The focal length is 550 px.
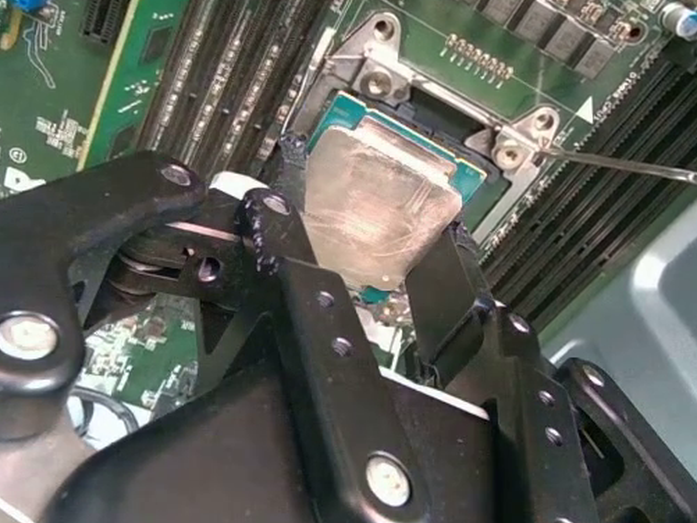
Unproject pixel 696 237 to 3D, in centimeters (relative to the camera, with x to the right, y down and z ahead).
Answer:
(11.5, -0.8, 18.5)

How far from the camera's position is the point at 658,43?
0.501 feet

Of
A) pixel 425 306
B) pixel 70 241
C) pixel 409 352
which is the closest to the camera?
pixel 70 241

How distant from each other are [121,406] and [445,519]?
191mm

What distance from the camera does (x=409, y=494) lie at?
0.06 metres

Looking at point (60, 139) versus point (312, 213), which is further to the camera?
point (60, 139)

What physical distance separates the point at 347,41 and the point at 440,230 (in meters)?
0.06

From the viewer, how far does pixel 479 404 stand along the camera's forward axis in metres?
0.10

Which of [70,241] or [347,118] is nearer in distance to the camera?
[70,241]

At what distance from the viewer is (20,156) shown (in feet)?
0.56

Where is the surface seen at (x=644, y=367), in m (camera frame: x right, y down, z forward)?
(0.095, 0.034, 0.180)

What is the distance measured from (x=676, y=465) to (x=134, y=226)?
0.336 ft

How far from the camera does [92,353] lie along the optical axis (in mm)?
223

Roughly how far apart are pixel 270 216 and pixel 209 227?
0.01 metres

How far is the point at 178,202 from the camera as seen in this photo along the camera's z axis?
9.6cm

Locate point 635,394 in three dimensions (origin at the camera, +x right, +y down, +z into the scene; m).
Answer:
(0.091, 0.042, 0.179)

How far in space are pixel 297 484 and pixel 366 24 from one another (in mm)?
122

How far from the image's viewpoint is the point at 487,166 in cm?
17.0

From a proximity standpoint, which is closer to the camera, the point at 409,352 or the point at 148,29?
the point at 148,29

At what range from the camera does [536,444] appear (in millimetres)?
82

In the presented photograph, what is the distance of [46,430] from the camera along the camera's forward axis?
6.0 cm

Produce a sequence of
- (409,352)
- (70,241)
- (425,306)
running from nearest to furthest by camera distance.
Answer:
1. (70,241)
2. (425,306)
3. (409,352)

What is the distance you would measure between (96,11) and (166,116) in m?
0.03
